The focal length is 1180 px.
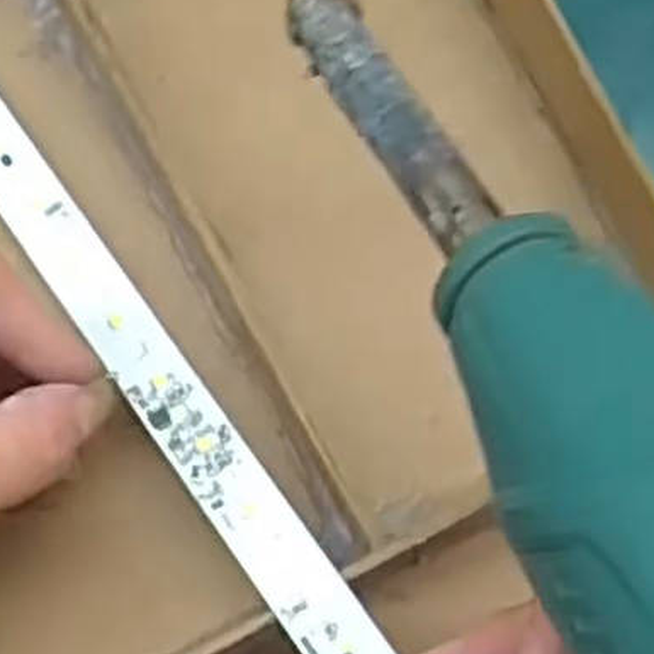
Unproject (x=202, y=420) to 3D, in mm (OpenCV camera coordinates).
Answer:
(-31, 23, 289)

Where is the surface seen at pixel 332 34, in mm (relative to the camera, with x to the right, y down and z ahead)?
(1, -57, 239)

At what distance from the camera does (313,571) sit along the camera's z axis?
10.81 inches

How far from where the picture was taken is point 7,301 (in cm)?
25.4

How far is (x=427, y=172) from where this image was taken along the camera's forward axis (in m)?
0.213

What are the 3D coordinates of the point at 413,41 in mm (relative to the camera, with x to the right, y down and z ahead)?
(24, -80, 344)

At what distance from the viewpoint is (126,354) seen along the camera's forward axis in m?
0.297

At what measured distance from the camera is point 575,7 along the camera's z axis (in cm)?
34.9

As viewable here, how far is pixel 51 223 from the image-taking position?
0.311 metres

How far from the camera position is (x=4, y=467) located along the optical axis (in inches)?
9.56

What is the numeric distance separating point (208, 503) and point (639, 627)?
0.488ft

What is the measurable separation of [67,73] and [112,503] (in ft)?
0.401

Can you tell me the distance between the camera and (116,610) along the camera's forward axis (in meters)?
0.299

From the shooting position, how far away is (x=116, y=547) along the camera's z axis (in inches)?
11.83
